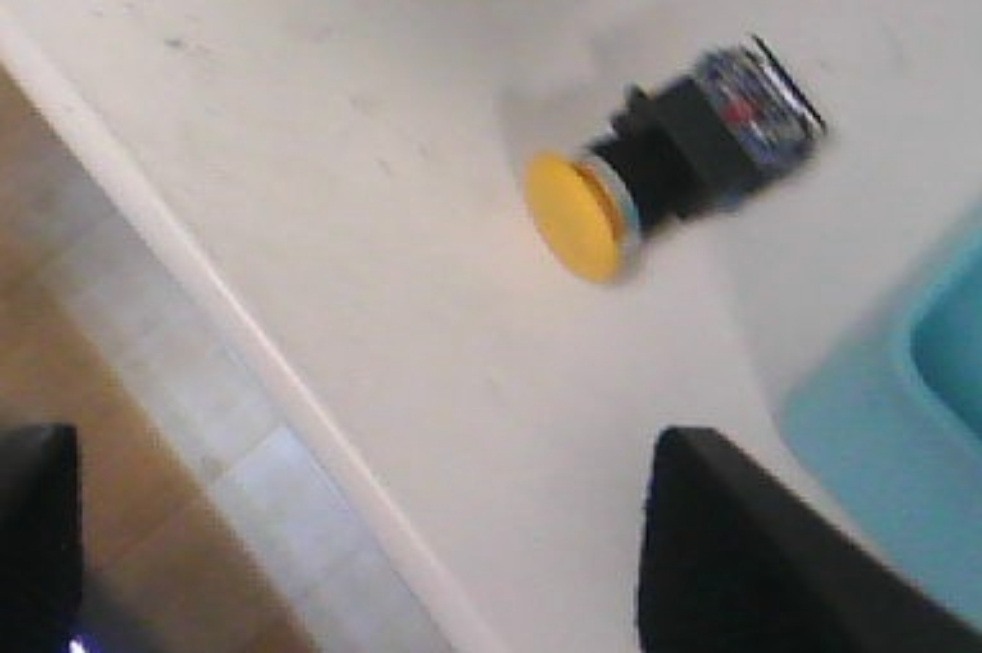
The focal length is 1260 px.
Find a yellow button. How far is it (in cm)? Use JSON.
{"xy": [583, 229], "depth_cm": 34.4}
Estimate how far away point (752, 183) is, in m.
0.36
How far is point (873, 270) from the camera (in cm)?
37.0
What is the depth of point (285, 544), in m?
1.13
